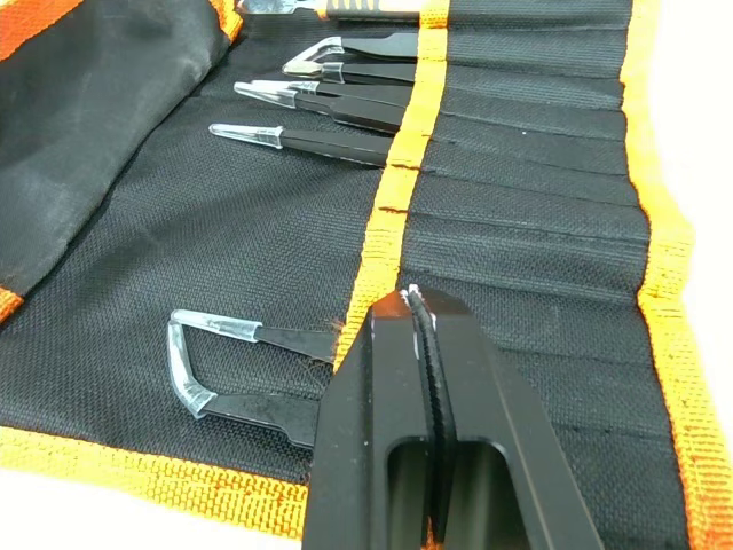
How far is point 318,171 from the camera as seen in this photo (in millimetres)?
134

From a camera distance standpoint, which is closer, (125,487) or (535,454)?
(535,454)

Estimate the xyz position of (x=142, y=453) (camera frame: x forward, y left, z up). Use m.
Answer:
(0.090, 0.045, -0.037)

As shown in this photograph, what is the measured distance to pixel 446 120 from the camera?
0.143 meters

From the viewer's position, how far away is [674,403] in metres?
0.087

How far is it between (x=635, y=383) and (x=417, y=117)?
0.312 ft

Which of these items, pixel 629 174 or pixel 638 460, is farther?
pixel 629 174

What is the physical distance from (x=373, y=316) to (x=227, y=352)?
4.3cm

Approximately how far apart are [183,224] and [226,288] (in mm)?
28

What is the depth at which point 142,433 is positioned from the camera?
9.3 centimetres

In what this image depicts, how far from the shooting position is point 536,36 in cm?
15.5

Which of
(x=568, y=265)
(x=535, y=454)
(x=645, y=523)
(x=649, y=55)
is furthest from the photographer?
(x=649, y=55)

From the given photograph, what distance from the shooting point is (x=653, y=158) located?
0.404 feet

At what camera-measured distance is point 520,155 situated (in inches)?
5.21

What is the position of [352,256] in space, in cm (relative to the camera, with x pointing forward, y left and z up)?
(11.7, 0.4, 0.4)

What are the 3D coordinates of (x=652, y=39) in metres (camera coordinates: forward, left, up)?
(0.153, -0.098, 0.080)

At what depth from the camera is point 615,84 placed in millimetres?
146

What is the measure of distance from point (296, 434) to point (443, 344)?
3.9cm

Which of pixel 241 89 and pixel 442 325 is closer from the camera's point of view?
pixel 442 325

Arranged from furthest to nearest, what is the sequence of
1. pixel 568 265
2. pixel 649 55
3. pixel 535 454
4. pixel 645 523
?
pixel 649 55 > pixel 568 265 > pixel 645 523 > pixel 535 454

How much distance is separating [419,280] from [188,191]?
0.076 meters

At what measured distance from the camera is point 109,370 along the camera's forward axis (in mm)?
101

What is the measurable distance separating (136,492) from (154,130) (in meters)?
0.117
